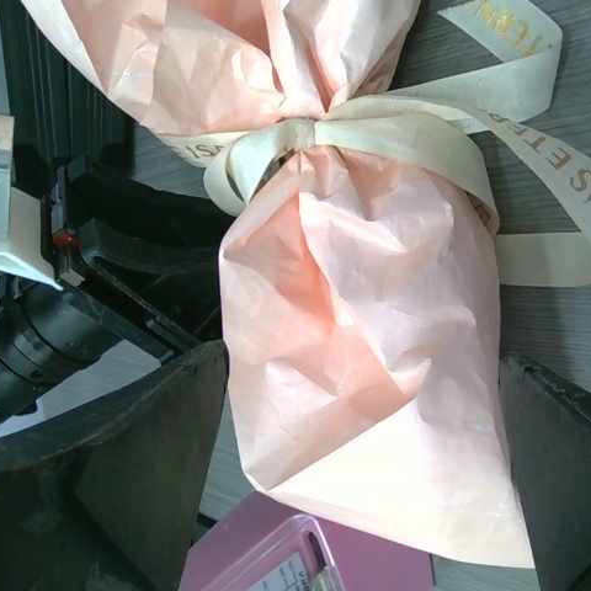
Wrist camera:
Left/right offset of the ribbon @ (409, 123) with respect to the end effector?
Right 1.8 cm.

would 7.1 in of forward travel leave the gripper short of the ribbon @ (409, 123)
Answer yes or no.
No.

